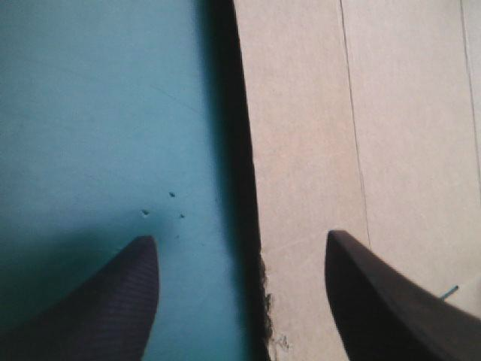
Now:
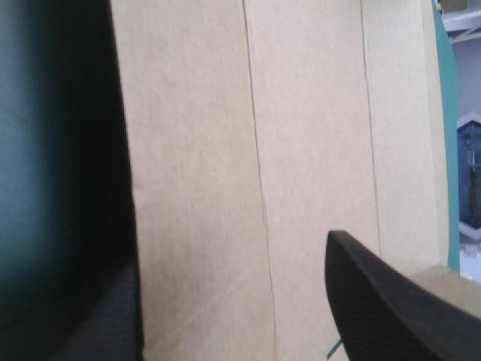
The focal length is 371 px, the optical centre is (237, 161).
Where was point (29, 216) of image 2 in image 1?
[205, 177]
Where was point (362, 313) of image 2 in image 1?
on the gripper
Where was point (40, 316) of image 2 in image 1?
on the gripper
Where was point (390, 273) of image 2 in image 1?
on the gripper
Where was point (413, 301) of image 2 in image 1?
on the gripper
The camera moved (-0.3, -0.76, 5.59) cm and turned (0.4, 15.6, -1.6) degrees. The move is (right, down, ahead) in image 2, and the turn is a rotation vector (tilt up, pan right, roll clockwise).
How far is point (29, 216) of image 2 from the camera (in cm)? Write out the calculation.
Same point in image 1: (205, 177)
Lens distortion: small
With the camera's turn undone = (205, 177) rotated by (-0.4, -15.6, 1.6) degrees = (98, 178)
Shift in x = 98 − 29 = 69 px
Pixels from centre = 98 − 237 = -139 px
Depth = (focal length × move right − pixels from centre × move ahead) / shift = (371 × (-0.3) − (-139) × 5.59) / 69 = (-111.3 − (-777.01)) / 69 = 665.71 / 69 = 9.6 cm
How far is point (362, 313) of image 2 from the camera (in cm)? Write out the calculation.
Same point in image 1: it moves with the camera, so can't triangulate
Depth ≈ 8.9 cm
